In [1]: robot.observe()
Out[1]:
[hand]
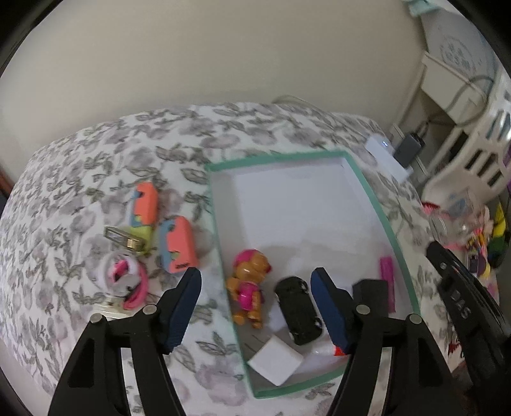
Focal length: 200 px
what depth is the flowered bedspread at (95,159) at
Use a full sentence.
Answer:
The flowered bedspread at (95,159) appears at a camera distance of 0.317 metres.
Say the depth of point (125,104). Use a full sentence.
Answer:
Point (125,104) sits 0.390 metres from the camera.
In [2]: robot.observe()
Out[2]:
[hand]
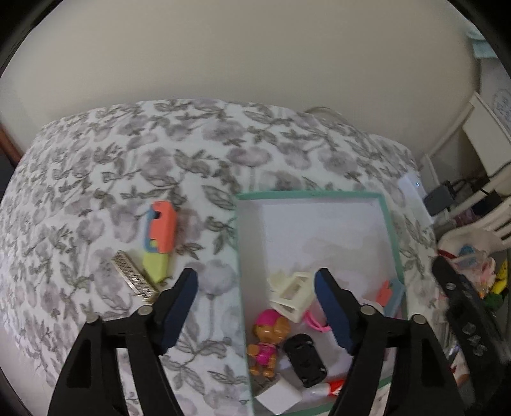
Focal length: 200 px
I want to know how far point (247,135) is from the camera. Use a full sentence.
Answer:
The z-distance from the camera to point (247,135) is 0.325 metres.
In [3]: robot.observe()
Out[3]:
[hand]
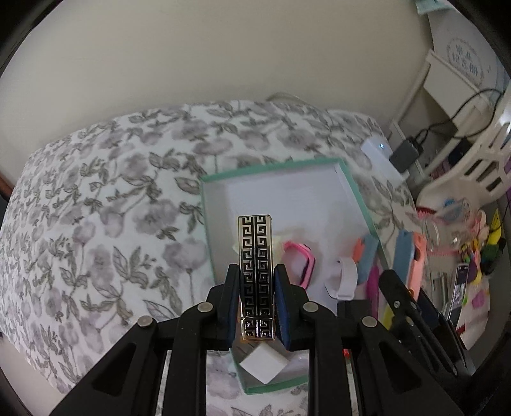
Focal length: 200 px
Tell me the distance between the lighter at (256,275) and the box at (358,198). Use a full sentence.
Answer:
Measured in 3D, the distance from the lighter at (256,275) to the box at (358,198) is 0.237 metres.
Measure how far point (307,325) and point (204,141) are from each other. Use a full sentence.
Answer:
The actual distance between point (307,325) and point (204,141) is close to 0.347 metres.
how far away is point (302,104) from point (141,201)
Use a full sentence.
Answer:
The estimated distance from point (302,104) to point (141,201) is 0.418 metres.
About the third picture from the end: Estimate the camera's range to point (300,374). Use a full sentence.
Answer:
The scene depth at point (300,374) is 0.167 metres.
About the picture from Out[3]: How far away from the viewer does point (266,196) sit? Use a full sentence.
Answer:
Seen from the camera, point (266,196) lies at a depth of 0.293 metres.
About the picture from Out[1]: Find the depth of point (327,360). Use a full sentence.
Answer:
Point (327,360) lies at roughly 0.175 metres from the camera.
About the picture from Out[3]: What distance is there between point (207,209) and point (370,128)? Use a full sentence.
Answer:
The direct distance between point (207,209) and point (370,128) works out to 0.433 metres.
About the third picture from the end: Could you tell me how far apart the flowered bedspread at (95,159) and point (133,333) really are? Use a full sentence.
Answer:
Measured in 3D, the distance from the flowered bedspread at (95,159) to point (133,333) is 0.444 metres.
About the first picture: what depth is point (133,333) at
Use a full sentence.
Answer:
In camera coordinates, point (133,333) has a depth of 0.055 metres.
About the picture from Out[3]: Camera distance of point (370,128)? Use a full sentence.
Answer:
Seen from the camera, point (370,128) lies at a depth of 0.390 metres.
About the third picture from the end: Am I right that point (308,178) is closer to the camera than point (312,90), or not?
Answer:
Yep.
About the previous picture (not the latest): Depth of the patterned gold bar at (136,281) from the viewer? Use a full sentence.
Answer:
The camera sees the patterned gold bar at (136,281) at a depth of 0.208 metres.
